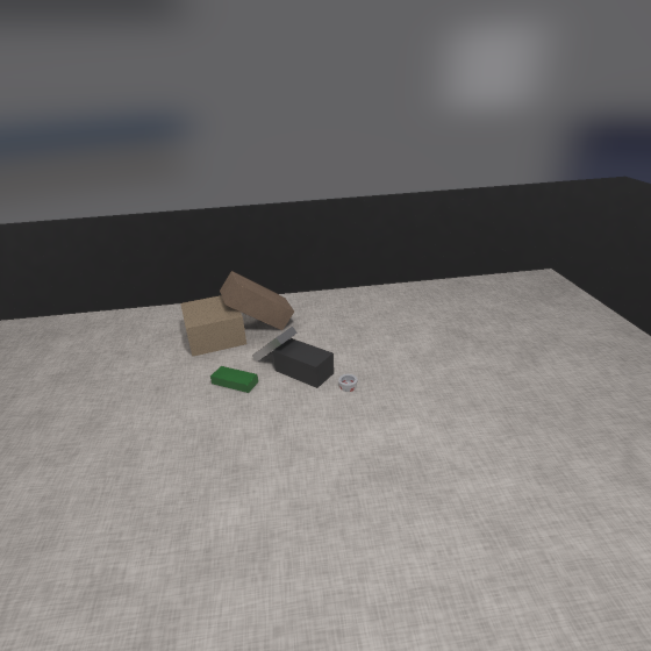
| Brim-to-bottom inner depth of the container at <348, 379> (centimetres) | 1 |
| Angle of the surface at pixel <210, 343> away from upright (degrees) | 0 |
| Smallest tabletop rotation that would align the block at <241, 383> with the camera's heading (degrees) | 66 |
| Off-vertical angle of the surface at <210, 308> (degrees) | 90 |
